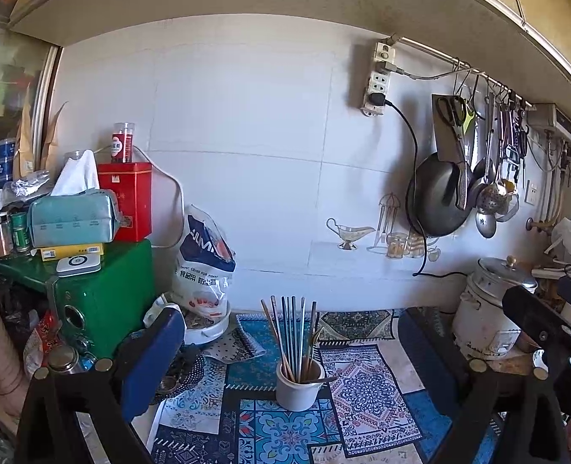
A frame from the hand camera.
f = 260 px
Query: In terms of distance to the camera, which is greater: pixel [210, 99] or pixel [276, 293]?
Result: pixel [276, 293]
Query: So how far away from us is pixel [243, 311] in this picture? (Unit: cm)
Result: about 70.2 cm
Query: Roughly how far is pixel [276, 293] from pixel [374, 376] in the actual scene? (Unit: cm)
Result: about 34.0 cm
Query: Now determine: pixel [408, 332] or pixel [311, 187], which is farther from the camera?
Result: pixel [311, 187]
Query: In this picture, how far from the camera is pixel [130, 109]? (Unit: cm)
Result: about 53.3 cm
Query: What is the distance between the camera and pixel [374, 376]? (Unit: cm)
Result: about 53.3 cm
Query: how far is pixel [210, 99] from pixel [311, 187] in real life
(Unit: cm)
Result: about 32.6 cm
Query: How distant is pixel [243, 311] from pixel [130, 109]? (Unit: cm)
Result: about 63.6 cm
